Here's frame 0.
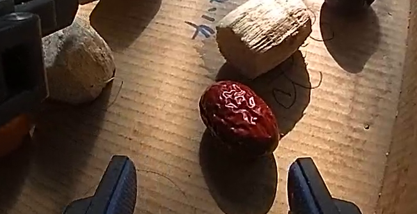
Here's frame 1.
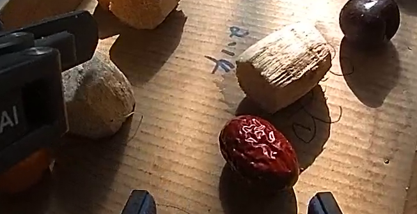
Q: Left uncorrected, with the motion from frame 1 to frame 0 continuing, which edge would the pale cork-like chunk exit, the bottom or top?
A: top
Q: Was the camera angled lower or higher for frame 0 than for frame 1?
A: lower
